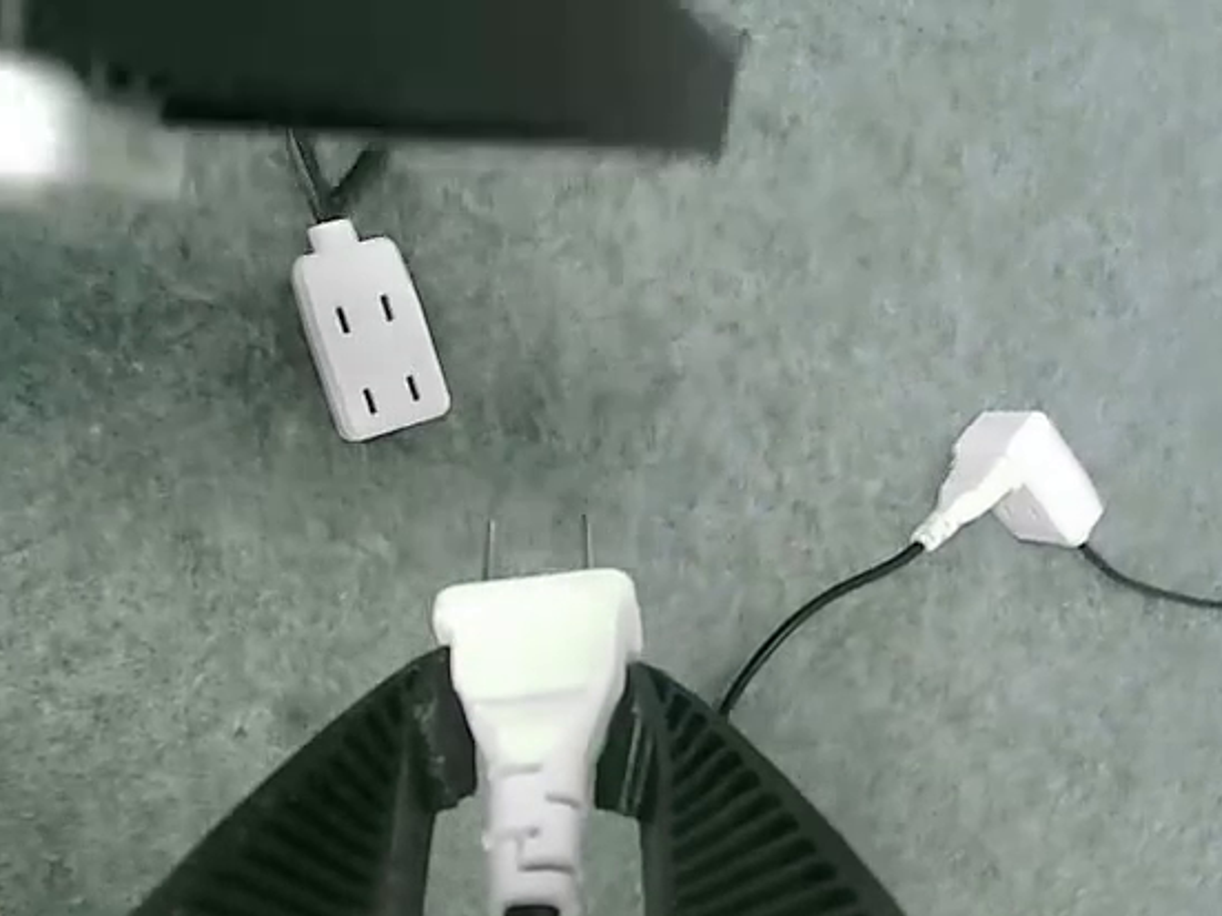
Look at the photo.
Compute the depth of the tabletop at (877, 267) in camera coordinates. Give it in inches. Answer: The depth is 13.2 inches.
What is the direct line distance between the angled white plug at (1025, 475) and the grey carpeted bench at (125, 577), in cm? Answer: About 27.3 centimetres.
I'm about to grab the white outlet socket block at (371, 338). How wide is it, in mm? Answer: About 30 millimetres across.
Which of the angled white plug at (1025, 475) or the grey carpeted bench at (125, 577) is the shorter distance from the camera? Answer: the grey carpeted bench
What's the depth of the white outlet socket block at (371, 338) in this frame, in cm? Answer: About 26.4 centimetres from the camera.
